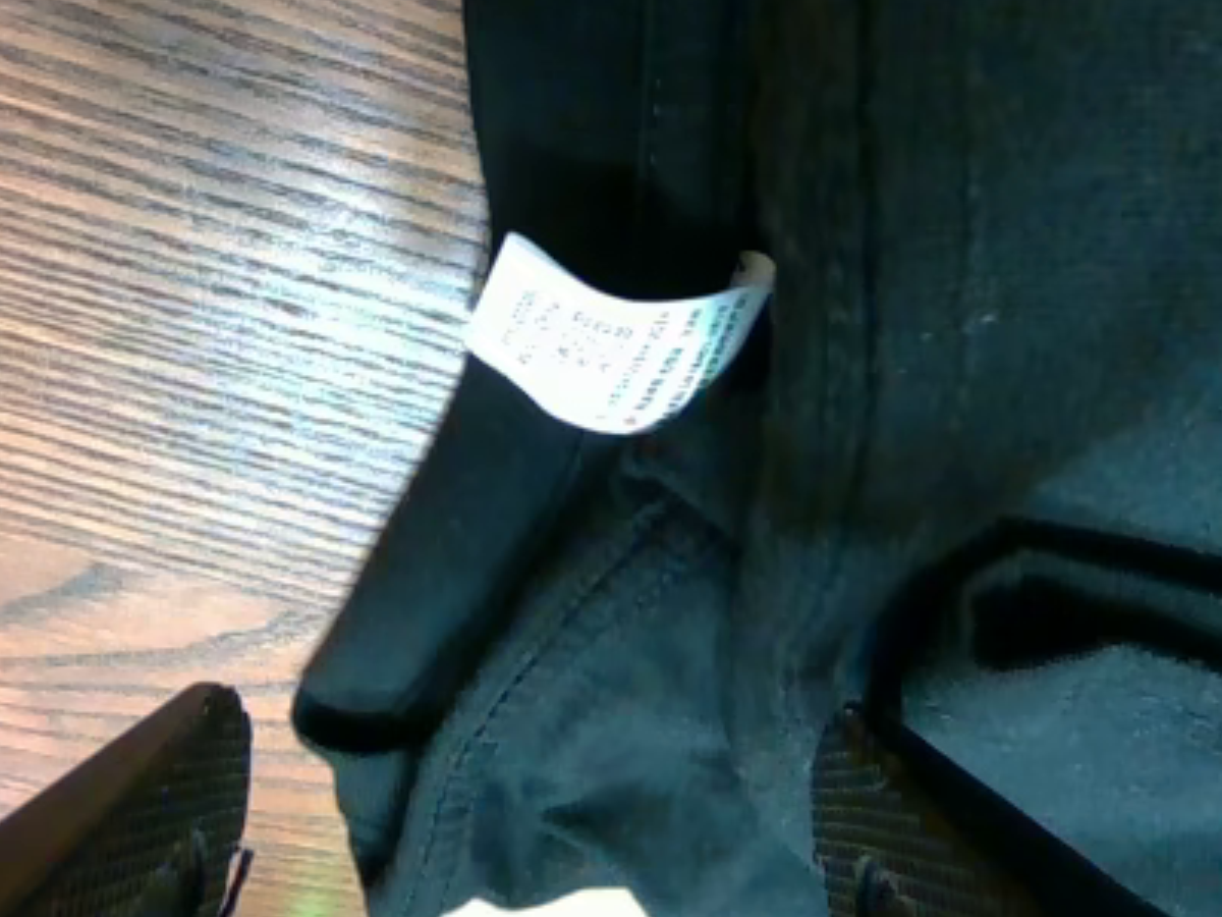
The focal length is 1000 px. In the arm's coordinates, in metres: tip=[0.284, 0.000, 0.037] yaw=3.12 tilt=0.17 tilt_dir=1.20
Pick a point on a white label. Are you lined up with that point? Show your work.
White label: pixel (612, 359)
Spot straight below the gripper: (551, 453)
Error right in the picture ≈ 0.007 m
Error up in the picture ≈ 0.021 m
Picture right, in the arm's axes = (cos(yaw), sin(yaw)) = (cos(3.12), sin(3.12)) = (-1.000, 0.022)
Picture up, in the arm's axes = (-sin(yaw), cos(yaw)) = (-0.022, -1.000)
Move = error right · picture right + error up · picture up = 0.007 · (-1.000, 0.022) + 0.021 · (-0.022, -1.000) = (-0.007, -0.021) m
Goal = tip + move = (0.284, 0.000) + (-0.007, -0.021) = (0.277, -0.021) m
Length of the move = √((-0.007)² + (-0.021)²) = 0.022 m
Lined up (within 0.02 m)? 0.022 ≥ 0.02, so no
